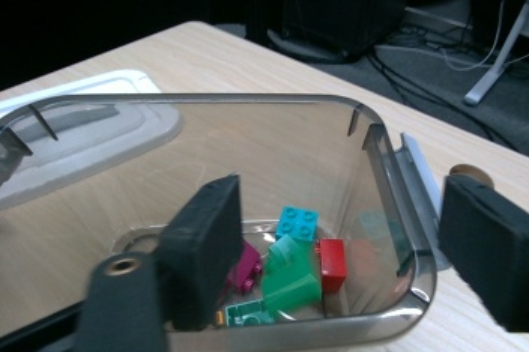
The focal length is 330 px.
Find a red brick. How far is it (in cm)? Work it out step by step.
Position in the image: (334, 264)
Edges: (329, 239), (335, 292)
Size in pixels = √((335 - 329)² + (292 - 239)²) = 53 px
Physical size ≈ 4.2 cm
Distance = focal length · physical size / size in pixels = 330 · 4.2 / 53 = 26.2 cm
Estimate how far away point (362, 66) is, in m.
1.778
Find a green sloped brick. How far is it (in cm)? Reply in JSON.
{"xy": [290, 279], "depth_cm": 23.8}
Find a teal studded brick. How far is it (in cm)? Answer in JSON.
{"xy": [296, 221], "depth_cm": 28.4}
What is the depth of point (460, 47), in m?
2.025
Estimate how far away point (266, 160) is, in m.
0.264
